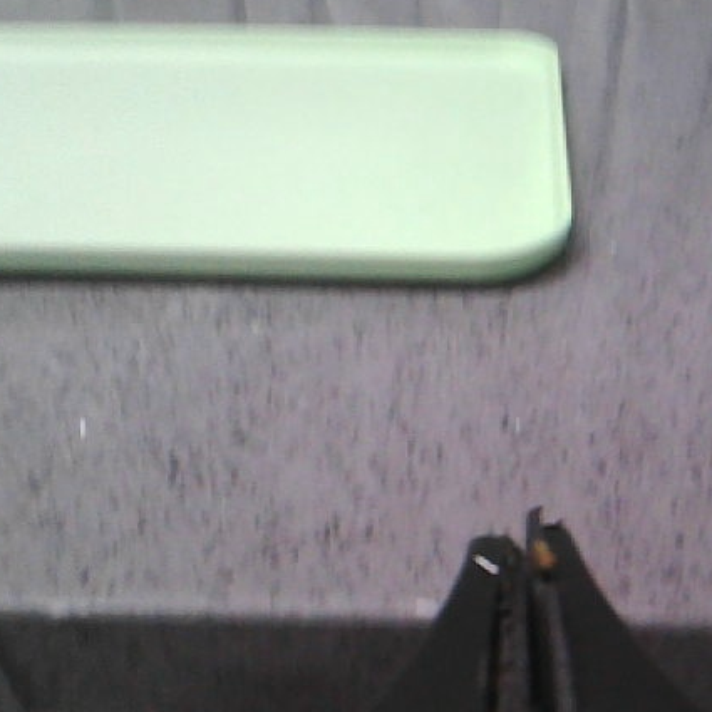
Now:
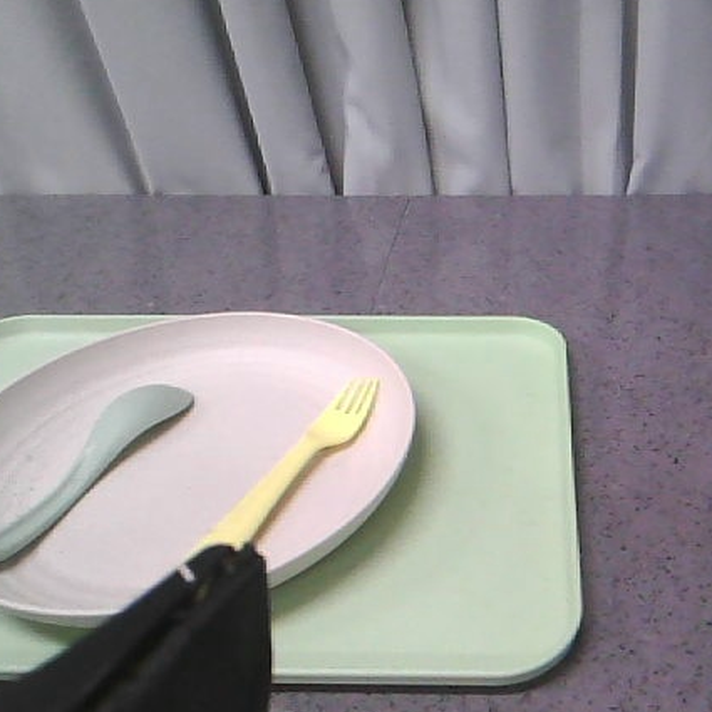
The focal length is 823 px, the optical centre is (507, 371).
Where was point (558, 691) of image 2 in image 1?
[541, 280]
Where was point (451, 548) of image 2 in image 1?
[425, 186]
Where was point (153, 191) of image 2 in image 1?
out of view
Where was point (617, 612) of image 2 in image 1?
[610, 231]
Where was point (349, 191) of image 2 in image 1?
out of view
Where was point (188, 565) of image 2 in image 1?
on the gripper
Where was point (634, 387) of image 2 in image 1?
[634, 94]
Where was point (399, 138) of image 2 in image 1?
out of view
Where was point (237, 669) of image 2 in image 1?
on the gripper
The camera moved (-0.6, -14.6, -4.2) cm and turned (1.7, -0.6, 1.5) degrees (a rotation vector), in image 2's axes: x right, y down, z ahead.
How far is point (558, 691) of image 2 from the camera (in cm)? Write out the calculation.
Same point in image 1: (541, 280)
Lens distortion: small
With the camera's turn undone = (541, 280) rotated by (-1.7, 0.6, -1.5) degrees = (547, 304)
Shift in y = 304 − 691 = -387 px
Pixels from centre = 304 − 371 = -67 px
Depth = (focal length × move down − pixels from centre × move ahead) / shift = (823 × (-14.6) − (-67) × (-4.2)) / (-387) = (-12015.8 − 281.4) / (-387) = -12297.2 / (-387) = 31.8 cm
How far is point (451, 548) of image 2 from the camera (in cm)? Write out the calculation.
Same point in image 1: (425, 186)
Lens distortion: small
With the camera's turn undone = (425, 186) rotated by (-1.7, 0.6, -1.5) degrees = (430, 214)
Shift in y = 214 − 548 = -334 px
Pixels from centre = 214 − 371 = -157 px
Depth = (focal length × move down − pixels from centre × move ahead) / shift = (823 × (-14.6) − (-157) × (-4.2)) / (-334) = (-12015.8 − 659.4) / (-334) = -12675.2 / (-334) = 37.9 cm
